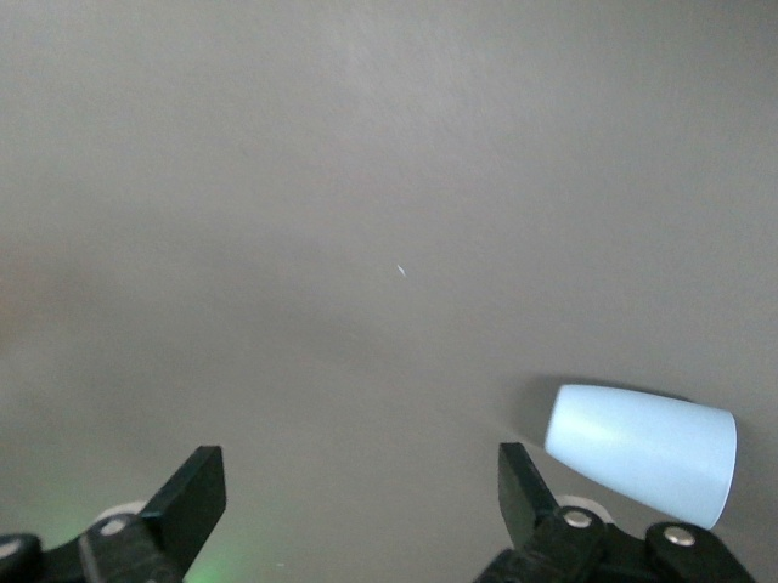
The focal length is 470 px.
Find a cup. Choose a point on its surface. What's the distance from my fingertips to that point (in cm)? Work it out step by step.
Where the fingertips would meet: pixel (363, 474), depth ≈ 16.4 cm
Cup: pixel (660, 450), depth ≈ 28.8 cm
Ahead = object depth − fingertip depth = 28.8 − 16.4 = 12.4 cm
Right of the fingertips ≈ 17.5 cm
Down from the fingertips ≈ 3.2 cm
Total distance = √(ahead² + right² + down²) = √(12.4² + 17.5² + 3.2²) = 21.7 cm
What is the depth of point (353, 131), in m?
0.40
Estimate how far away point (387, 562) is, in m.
0.45
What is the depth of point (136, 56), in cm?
47.4
